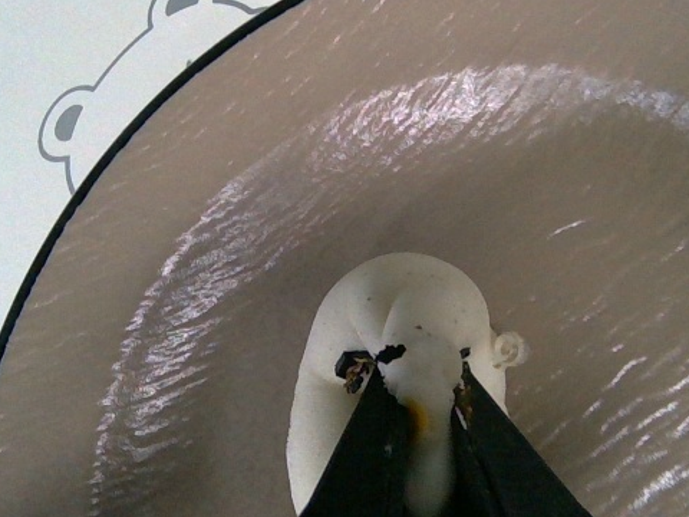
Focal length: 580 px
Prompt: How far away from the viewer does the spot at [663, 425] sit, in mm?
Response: Around 100 mm

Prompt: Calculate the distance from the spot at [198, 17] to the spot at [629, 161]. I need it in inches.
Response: Around 7.4 in

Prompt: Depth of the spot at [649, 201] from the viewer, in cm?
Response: Around 11.0 cm

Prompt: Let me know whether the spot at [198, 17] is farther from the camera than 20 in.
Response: No

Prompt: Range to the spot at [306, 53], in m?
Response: Around 0.136 m

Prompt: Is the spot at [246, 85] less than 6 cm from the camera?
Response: No

